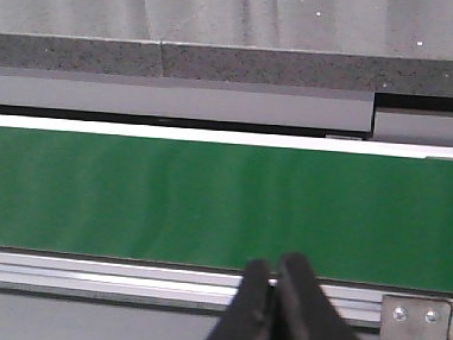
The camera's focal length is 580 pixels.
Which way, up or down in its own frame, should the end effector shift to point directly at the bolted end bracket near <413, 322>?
down
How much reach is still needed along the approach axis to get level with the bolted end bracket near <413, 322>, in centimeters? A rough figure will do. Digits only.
15
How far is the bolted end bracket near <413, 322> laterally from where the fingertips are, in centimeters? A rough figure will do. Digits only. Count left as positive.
-7
